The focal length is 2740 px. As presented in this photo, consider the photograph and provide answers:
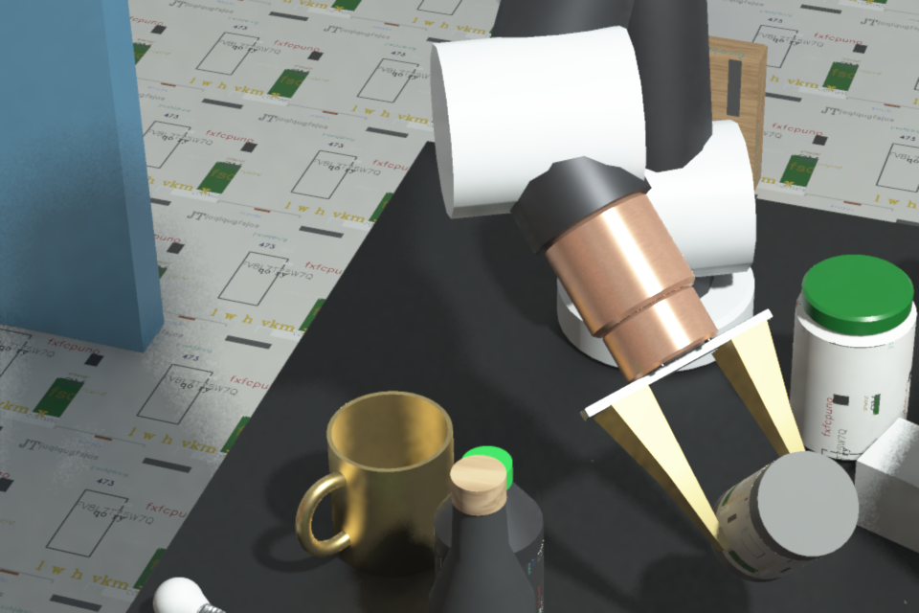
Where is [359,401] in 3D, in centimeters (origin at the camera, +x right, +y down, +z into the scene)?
(-6.4, 6.1, 175.2)

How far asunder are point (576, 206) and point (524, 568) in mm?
216

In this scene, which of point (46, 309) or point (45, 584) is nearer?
point (45, 584)

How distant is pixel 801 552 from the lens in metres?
1.560

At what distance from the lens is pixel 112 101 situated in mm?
3036

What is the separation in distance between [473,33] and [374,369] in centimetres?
194.4

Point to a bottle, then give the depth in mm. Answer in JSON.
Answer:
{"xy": [786, 516], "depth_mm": 1564}

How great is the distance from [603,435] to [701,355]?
228 mm

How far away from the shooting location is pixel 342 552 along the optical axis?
5.774 ft

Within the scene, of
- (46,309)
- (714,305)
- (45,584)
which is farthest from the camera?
(46,309)

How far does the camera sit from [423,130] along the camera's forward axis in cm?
362.2

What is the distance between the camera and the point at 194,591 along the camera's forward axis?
1.704 meters

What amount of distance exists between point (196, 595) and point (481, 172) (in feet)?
1.064

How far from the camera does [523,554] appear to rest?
161.7 centimetres

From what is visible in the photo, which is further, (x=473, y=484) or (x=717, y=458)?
(x=717, y=458)

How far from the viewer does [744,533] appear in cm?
158.9

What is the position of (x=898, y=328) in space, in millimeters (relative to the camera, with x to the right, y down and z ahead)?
(284, 14, 1772)

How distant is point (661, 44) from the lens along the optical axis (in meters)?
1.828
